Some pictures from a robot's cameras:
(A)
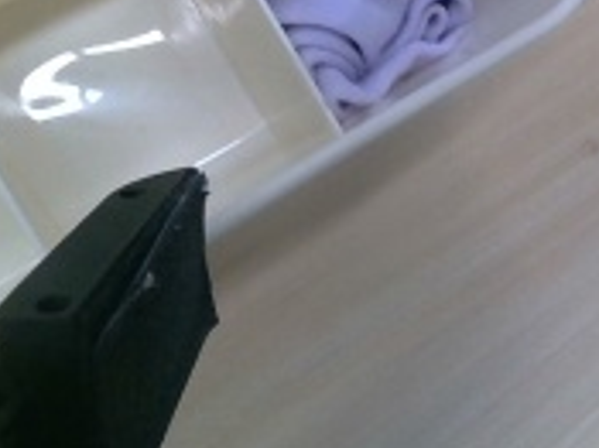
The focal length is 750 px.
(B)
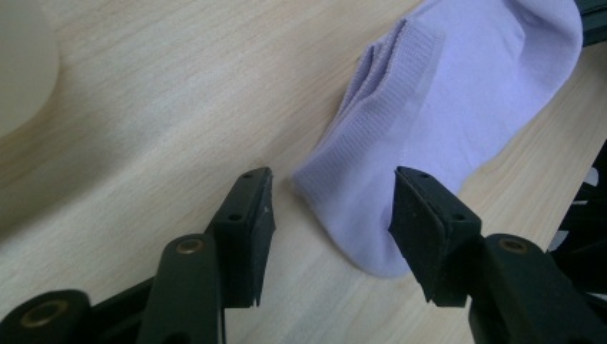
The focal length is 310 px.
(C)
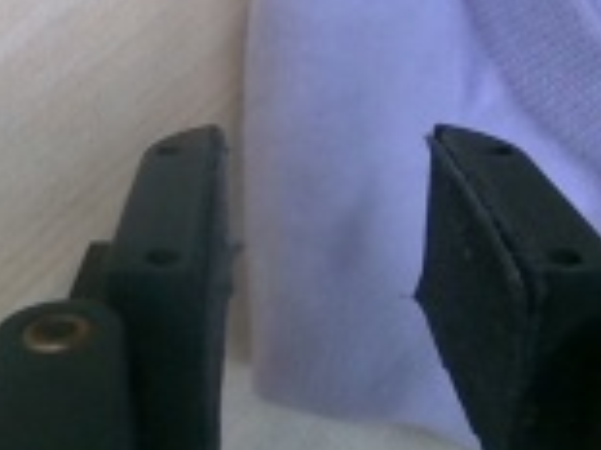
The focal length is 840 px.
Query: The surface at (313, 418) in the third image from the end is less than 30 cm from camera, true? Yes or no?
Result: Yes.
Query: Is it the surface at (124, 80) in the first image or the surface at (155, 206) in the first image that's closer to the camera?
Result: The surface at (155, 206) in the first image.
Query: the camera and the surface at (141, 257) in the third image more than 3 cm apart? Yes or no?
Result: Yes.
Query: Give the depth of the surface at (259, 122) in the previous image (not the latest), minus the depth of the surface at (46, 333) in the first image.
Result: 5.0 cm.
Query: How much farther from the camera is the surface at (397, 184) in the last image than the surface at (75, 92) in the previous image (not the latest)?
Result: 3.2 cm.
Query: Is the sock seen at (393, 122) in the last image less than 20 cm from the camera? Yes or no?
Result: Yes.
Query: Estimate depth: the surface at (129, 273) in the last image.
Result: Approximately 7.3 cm.
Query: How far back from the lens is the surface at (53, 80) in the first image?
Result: Approximately 17.9 cm.
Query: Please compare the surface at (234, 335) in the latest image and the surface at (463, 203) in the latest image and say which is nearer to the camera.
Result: The surface at (463, 203) in the latest image.
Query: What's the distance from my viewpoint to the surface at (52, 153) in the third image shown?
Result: Approximately 12.6 cm.
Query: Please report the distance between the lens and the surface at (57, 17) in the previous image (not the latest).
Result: Approximately 9.2 cm.
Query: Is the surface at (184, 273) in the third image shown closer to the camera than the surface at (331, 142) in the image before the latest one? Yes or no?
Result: Yes.
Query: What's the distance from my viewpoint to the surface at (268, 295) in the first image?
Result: Approximately 19.3 cm.
